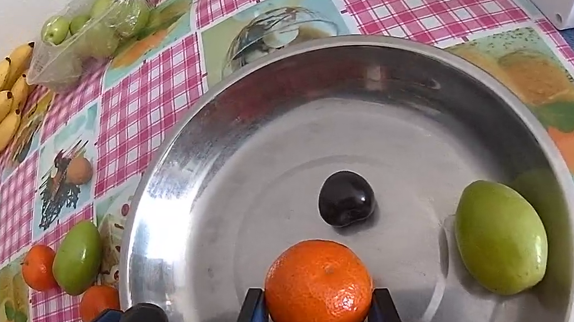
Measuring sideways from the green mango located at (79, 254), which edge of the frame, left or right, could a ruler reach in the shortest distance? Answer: left
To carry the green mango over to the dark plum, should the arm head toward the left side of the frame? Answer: no
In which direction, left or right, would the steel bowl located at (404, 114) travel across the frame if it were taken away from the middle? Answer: right
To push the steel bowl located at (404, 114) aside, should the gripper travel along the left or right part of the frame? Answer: right
